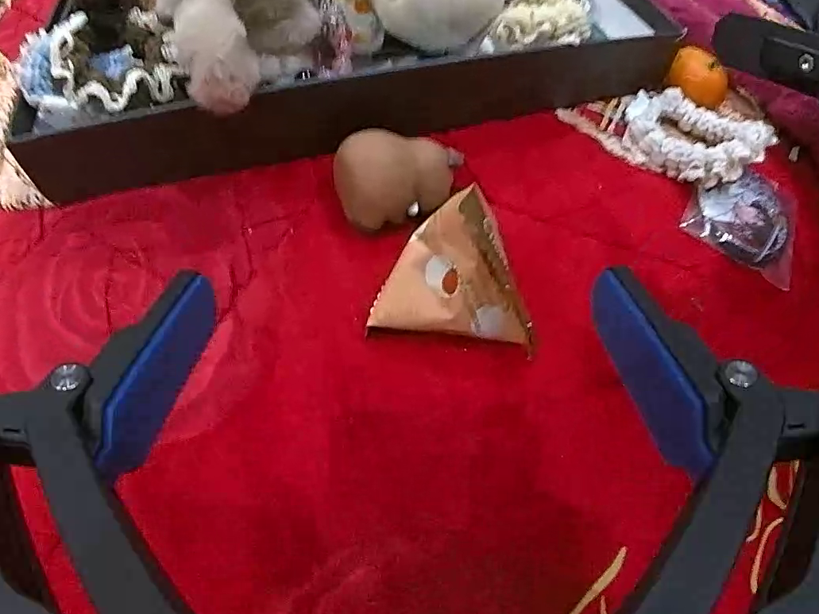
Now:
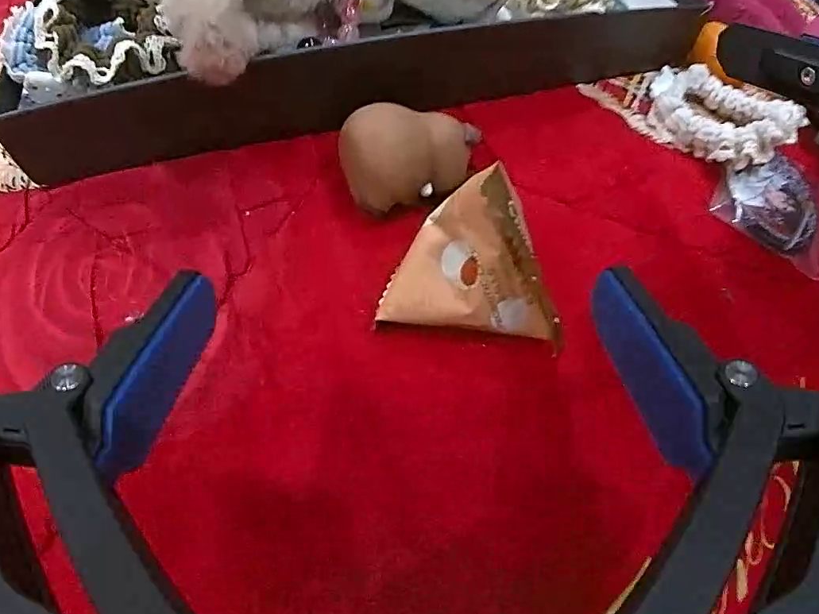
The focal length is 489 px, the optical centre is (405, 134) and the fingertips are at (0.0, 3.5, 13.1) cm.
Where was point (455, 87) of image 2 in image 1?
[441, 114]
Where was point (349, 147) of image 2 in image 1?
[343, 170]
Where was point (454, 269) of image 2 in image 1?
[437, 280]
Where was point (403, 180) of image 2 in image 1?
[393, 200]
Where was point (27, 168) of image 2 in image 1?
[42, 187]
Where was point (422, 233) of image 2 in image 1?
[408, 248]
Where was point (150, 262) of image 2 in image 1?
[159, 274]
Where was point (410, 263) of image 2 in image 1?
[397, 274]
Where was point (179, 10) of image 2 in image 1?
[189, 46]
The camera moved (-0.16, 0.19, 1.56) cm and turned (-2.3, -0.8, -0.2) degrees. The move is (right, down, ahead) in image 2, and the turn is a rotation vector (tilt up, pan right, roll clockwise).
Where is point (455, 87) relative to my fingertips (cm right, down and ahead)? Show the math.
Same point in image 1: (441, 114)
Lens distortion: small
Corrected for the turn = (441, 114) rotated by (2.3, 0.8, 0.2) degrees = (448, 94)
Disparity in x = 448 − 455 = -7 px, too small to triangulate
Depth by eye ≈ 18.3 cm
Right of the camera = (x − centre x) × depth / focal length = (455 − 405) × 18.3 / 489 = 1.9 cm
Down from the camera = (y − centre y) × depth / focal length = (87 − 134) × 18.3 / 489 = -1.8 cm
Offset = (right, down, depth) − fingertips = (1.9, -1.8, 18.3) − (0.0, 3.5, 13.1) = (1.9, -5.3, 5.2) cm
If I closed now, would that point be between the fingertips? no
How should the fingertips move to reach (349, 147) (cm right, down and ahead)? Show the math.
Same point in image 1: (343, 170)
Lens distortion: small
Corrected for the turn = (343, 170) rotated by (2.3, 0.8, 0.2) degrees = (350, 150)
Disparity in y = 150 − 147 = 3 px, too small to triangulate
Depth by eye ≈ 14.6 cm
Right of the camera = (x − centre x) × depth / focal length = (349 − 405) × 14.6 / 489 = -1.7 cm
Down from the camera = (y − centre y) × depth / focal length = (147 − 134) × 14.6 / 489 = 0.4 cm
Offset = (right, down, depth) − fingertips = (-1.7, 0.4, 14.6) − (0.0, 3.5, 13.1) = (-1.7, -3.1, 1.5) cm
If I closed now, would that point be between the fingertips? no
